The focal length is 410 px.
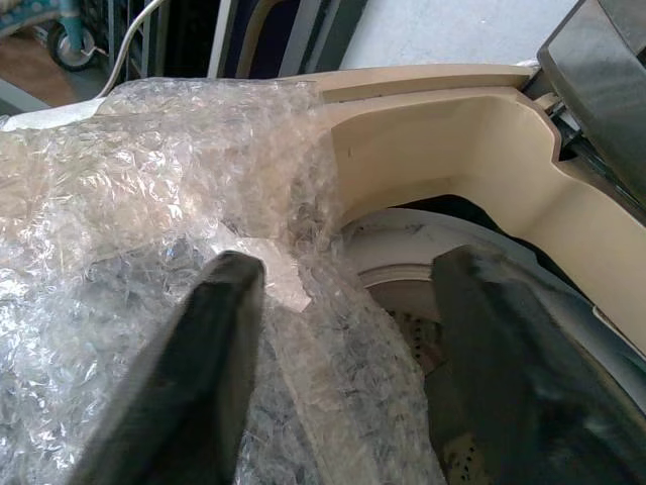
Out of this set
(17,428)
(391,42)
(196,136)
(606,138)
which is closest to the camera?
(17,428)

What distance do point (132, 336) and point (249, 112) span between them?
0.106 metres

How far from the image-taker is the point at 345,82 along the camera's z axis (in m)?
0.246

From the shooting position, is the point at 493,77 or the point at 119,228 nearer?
the point at 119,228

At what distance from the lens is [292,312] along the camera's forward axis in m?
0.130

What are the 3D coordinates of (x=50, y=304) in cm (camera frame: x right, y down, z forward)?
(-7.4, 1.9, 11.2)

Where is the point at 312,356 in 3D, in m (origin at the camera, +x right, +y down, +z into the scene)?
(-0.003, 0.037, 0.127)

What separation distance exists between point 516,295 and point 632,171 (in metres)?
0.312

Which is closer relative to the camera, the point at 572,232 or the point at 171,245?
the point at 171,245

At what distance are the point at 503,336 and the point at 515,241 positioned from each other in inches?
13.78

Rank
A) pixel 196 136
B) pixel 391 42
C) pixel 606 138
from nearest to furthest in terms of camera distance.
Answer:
pixel 196 136, pixel 606 138, pixel 391 42

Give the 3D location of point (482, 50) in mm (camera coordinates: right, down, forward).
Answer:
(218, -251, 553)

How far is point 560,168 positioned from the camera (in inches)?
13.00

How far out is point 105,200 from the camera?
0.427 feet

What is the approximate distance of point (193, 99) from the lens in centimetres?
17.5

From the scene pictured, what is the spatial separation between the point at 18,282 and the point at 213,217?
2.22 inches

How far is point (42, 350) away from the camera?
0.106 meters

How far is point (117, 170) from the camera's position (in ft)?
0.455

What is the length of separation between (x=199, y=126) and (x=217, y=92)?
3.2 cm

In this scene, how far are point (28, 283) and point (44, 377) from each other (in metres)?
0.027

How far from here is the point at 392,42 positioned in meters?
0.666

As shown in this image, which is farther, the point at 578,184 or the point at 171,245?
the point at 578,184

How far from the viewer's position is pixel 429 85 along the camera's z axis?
0.285 metres
